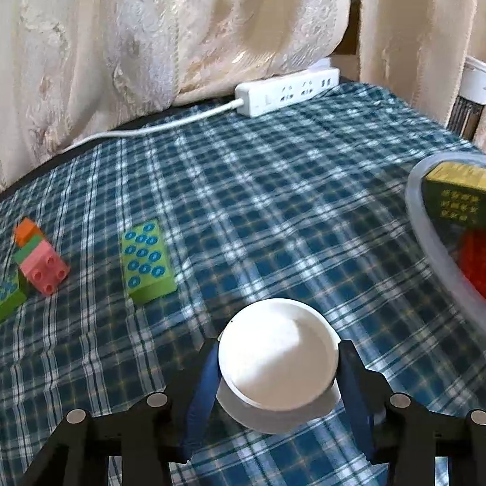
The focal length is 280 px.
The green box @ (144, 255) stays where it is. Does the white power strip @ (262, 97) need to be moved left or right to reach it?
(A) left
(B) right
A
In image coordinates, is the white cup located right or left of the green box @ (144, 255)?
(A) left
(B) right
B
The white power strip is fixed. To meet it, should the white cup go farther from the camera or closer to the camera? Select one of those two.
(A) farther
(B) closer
A
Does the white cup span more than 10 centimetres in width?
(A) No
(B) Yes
A
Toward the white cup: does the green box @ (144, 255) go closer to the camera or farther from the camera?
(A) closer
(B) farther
A
